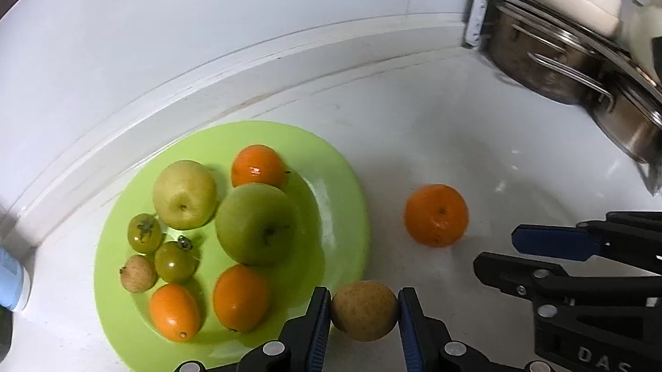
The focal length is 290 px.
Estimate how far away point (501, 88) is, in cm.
33.1
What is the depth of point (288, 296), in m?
0.16
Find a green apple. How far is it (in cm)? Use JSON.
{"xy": [256, 223], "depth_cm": 14.5}
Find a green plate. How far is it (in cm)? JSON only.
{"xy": [340, 206], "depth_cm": 18.8}
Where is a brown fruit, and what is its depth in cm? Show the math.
Pixel: (365, 311)
Edge pixels: (364, 280), (364, 342)
Size in pixels = 342 − 280 = 62 px
Actual size ≈ 2.5 cm
Distance from the camera = focal length × actual size / size in pixels = 290 × 2.5 / 62 = 11.7 cm
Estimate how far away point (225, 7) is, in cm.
19.0
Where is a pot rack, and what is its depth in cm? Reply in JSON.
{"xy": [552, 62], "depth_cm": 26.3}
